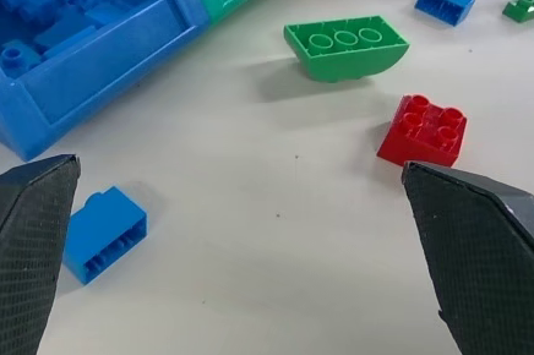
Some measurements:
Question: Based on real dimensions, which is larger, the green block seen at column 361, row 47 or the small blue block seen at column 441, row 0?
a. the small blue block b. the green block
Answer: b.

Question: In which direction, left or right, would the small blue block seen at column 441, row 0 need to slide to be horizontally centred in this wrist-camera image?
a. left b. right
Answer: a.

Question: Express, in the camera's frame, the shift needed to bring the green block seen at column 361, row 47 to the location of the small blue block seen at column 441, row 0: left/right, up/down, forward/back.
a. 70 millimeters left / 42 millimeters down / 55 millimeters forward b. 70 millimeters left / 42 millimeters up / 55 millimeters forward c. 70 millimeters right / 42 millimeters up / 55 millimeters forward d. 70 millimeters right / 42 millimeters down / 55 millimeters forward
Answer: c.

